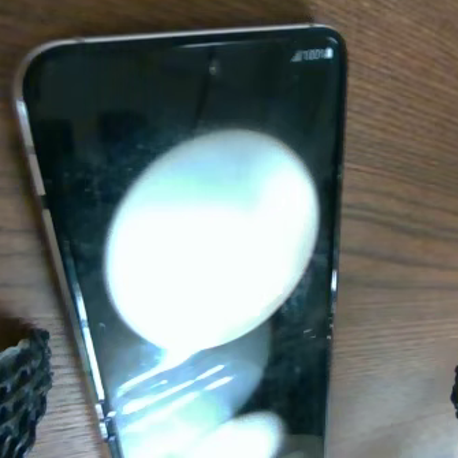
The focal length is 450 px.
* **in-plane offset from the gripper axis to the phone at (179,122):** Left by 1.6 centimeters, up by 4.8 centimeters.
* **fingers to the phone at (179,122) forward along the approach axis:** 2.2 centimeters.
